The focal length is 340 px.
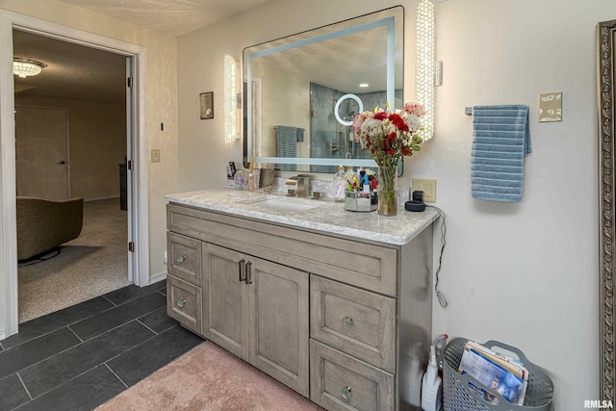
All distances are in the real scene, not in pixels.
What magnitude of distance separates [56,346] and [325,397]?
1.70 m

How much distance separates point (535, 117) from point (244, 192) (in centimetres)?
178

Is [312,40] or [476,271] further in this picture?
[312,40]

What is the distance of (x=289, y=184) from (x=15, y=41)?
3.35m

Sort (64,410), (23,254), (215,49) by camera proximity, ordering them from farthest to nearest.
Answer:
(23,254) → (215,49) → (64,410)

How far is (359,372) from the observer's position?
4.52 feet

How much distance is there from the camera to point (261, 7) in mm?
2396

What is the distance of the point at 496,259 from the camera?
1.60m

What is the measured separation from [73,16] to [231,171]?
155 centimetres

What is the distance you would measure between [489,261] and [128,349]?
2.08 metres

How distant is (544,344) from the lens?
1.50 m

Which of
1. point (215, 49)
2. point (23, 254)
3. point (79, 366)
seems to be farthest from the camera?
point (23, 254)

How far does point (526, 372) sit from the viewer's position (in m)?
1.39

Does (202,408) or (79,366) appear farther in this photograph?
(79,366)

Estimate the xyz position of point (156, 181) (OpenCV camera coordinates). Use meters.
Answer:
(-1.36, -0.22, 3.01)

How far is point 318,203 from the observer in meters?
2.06

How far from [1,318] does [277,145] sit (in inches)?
82.4

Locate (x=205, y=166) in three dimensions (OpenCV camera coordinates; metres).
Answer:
(-0.89, -0.34, 2.93)

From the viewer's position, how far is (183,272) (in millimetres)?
2150

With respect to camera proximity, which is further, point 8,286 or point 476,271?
point 8,286

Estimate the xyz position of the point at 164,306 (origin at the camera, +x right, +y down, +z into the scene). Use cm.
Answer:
(-112, 78, 261)

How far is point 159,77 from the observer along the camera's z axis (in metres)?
2.95

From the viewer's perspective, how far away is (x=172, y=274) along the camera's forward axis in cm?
223
